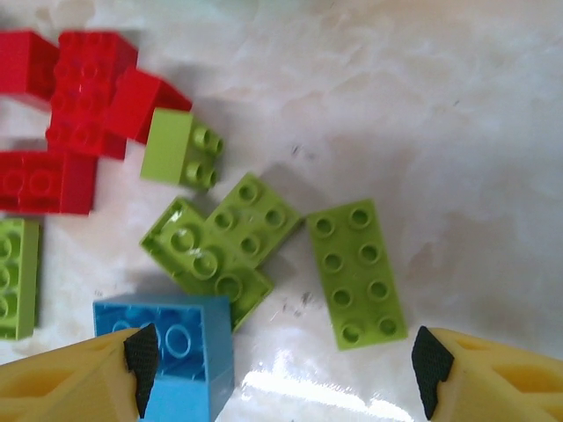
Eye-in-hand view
**If a box is put right beside the blue lego at (194,381) on its right-hand side in the picture, is it horizontally closer to the studded lime brick at (353,261) than the blue lego at (194,381) is?**
Yes

**Seen from behind a backlit sign showing this photo, does the blue lego at (194,381) appear to the right or left of the studded lime brick at (353,261)?**
Right

